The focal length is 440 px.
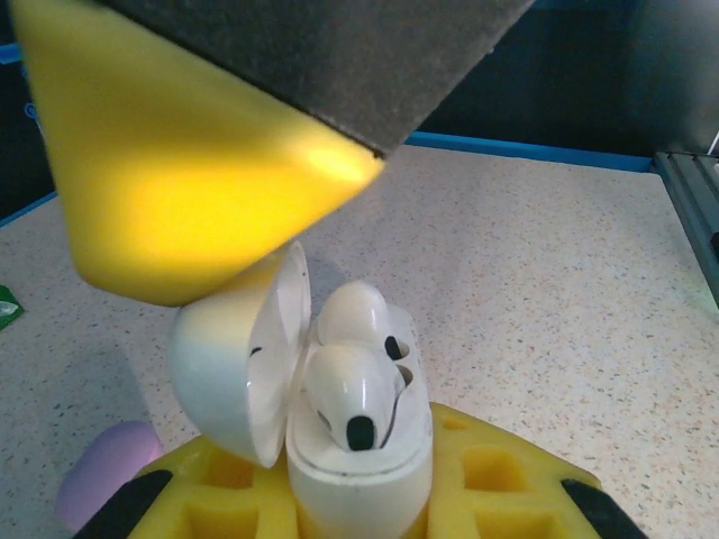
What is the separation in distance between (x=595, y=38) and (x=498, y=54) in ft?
0.386

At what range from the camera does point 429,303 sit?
368mm

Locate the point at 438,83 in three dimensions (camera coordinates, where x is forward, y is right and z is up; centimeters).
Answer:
(4.6, 0.8, 2.0)

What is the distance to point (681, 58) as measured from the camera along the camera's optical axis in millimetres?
524

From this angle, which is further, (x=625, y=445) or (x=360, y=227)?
(x=360, y=227)

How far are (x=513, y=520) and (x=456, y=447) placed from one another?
0.047 ft

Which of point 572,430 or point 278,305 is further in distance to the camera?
point 572,430

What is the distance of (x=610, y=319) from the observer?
34.7cm

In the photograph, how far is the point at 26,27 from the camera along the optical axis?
3.4 cm

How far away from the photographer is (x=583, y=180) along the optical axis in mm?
533

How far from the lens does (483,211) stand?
48.2 cm

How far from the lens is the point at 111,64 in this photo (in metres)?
0.036

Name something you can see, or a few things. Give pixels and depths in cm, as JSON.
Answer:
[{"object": "white charging case", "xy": [360, 477], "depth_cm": 5.0}, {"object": "lid", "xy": [238, 365], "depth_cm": 5.0}]

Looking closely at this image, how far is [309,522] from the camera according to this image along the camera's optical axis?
5.4cm

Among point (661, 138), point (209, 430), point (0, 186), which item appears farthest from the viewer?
point (661, 138)

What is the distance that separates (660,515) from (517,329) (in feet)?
0.471

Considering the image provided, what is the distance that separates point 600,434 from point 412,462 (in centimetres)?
27.3

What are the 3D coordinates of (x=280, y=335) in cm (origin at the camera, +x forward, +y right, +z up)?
(6.5, -1.2, -1.0)
